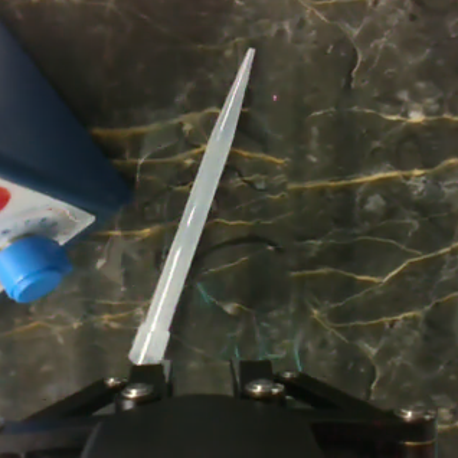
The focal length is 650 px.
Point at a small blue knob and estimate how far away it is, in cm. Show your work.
Position in the image: (32, 265)
Edge pixels: (1, 284), (62, 249)
Span in the image = sqrt((62 - 1)^2 + (284 - 249)^2) = 70 px
True span ≈ 2.4 cm
Depth = focal length * true span / span in the image = 650 * 2.4 / 70 = 22.3 cm
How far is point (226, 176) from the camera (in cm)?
29.5
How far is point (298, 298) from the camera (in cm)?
30.3
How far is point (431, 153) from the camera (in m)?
0.29
